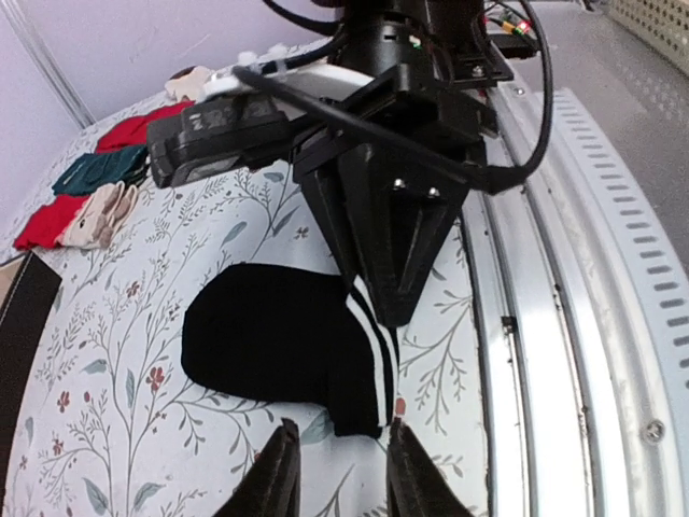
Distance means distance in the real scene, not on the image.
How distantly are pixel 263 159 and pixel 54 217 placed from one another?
39.8 cm

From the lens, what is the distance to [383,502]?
129 mm

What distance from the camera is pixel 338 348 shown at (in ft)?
0.57

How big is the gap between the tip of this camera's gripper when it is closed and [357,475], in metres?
0.06

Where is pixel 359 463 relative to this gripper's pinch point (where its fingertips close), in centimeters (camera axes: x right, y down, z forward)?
(0.8, 4.0, 4.9)

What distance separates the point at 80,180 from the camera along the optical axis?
41.0cm

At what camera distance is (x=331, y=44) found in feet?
0.44

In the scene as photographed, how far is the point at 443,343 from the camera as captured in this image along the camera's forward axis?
0.17 metres

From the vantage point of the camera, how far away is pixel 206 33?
0.55 metres

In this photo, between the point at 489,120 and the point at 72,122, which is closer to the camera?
the point at 489,120

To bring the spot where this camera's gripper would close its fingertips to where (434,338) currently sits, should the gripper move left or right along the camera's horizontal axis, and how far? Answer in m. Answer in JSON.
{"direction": "right", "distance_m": 0.045}

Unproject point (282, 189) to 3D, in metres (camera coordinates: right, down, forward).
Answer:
(-0.045, -0.049, 0.276)

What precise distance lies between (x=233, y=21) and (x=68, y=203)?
402 mm

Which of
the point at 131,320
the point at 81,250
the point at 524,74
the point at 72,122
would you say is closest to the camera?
the point at 131,320

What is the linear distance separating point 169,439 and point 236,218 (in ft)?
0.54

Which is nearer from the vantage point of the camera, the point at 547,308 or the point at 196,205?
the point at 547,308

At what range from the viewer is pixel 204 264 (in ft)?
0.81

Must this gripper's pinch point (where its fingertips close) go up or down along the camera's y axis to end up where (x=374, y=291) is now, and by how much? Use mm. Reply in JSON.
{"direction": "up", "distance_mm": 35}

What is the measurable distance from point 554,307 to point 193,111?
0.596 feet

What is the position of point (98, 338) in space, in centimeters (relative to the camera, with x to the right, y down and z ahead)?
(-18.3, 6.4, 23.1)

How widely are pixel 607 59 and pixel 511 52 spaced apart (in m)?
0.11

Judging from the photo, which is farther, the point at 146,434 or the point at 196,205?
the point at 196,205

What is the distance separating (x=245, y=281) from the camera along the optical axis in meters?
0.22

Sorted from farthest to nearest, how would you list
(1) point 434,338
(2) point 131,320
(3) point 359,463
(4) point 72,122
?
(4) point 72,122, (2) point 131,320, (1) point 434,338, (3) point 359,463

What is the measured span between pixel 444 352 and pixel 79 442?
23.6 centimetres

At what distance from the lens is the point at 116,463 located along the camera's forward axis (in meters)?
0.17

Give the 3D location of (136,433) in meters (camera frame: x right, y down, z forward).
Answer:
(-0.121, 0.106, 0.176)
